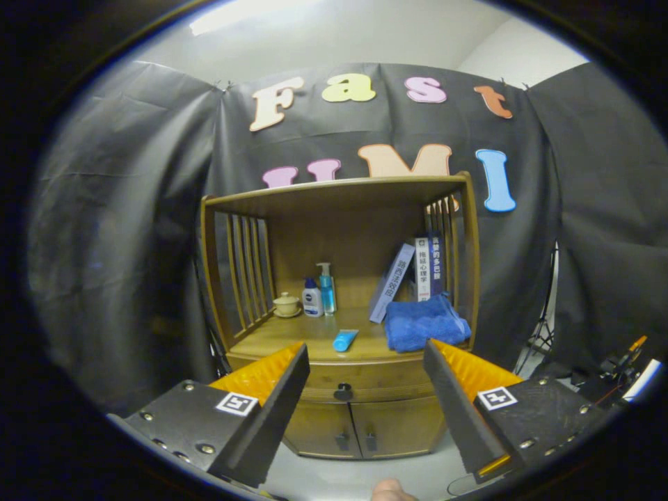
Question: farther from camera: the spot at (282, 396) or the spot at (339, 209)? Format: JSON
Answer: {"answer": "spot at (339, 209)"}

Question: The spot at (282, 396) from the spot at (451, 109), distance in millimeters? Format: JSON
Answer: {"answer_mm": 1143}

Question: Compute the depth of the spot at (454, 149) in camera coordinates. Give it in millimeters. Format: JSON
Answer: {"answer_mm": 750}

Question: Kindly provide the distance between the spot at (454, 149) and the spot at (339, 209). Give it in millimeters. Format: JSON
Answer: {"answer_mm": 557}

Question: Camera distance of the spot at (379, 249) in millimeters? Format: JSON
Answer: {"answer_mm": 776}

